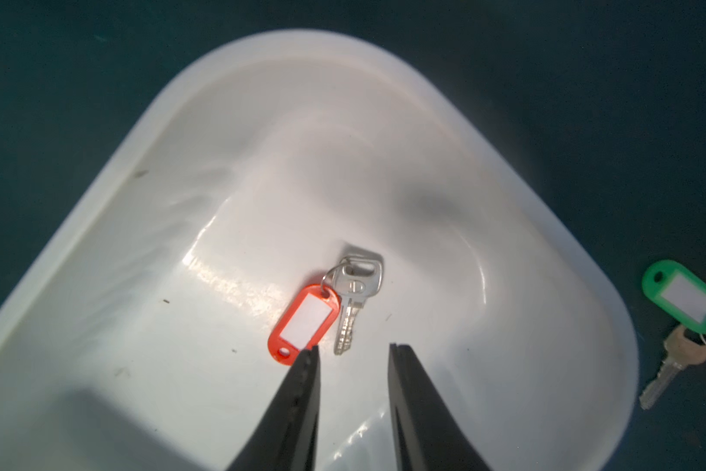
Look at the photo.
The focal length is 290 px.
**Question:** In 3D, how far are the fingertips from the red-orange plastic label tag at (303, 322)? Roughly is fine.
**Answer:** I'd put it at 6 cm.

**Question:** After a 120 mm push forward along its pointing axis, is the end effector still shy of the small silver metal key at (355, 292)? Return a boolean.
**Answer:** False

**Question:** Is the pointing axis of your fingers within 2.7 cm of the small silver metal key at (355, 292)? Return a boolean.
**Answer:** True

